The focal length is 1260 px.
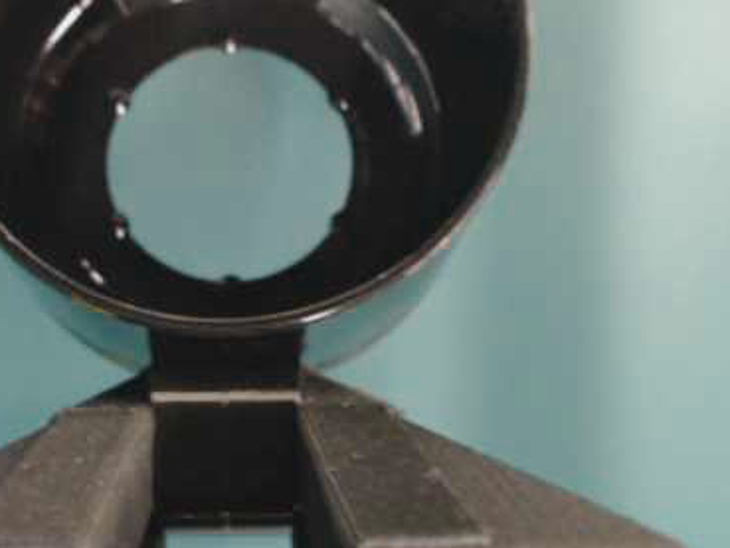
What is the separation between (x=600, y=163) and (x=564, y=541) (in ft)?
0.645

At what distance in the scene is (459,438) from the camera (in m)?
0.141

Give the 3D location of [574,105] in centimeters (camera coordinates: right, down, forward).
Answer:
(4.9, -3.9, 30.2)

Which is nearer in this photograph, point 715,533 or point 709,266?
point 715,533

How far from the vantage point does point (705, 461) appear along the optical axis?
270mm

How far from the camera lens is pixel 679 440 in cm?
27.1

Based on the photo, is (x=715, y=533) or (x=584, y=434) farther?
(x=584, y=434)

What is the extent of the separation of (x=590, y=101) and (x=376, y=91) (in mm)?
131

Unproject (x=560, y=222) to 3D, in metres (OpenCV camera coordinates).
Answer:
(0.044, -0.011, 0.289)

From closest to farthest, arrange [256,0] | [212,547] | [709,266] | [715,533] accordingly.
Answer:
[715,533] → [256,0] → [212,547] → [709,266]

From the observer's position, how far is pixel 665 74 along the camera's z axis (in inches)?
12.13

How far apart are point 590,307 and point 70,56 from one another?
5.71 inches

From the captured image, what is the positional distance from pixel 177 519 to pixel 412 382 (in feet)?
0.469

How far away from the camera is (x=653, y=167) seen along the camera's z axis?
0.977 feet

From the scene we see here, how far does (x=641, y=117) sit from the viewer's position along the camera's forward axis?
11.92 inches

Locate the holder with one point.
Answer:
[224,107]

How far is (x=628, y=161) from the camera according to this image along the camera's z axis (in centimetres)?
29.8

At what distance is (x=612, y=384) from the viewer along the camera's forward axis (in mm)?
275
